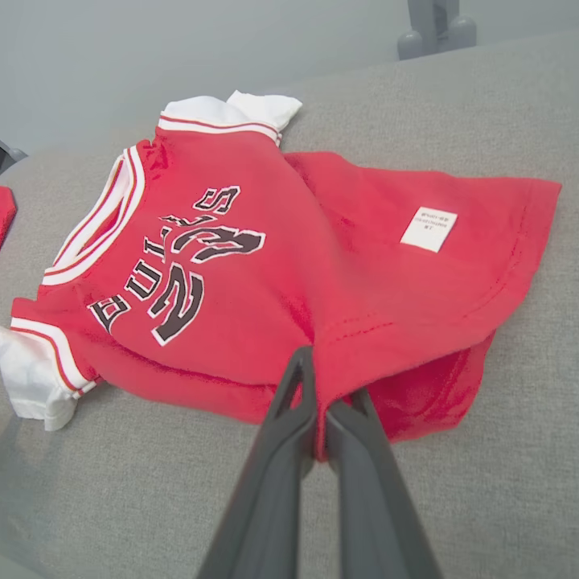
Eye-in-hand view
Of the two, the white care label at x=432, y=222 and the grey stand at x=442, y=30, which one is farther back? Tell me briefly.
The more distant is the grey stand.

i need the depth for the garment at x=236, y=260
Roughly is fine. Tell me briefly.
26 cm, roughly.

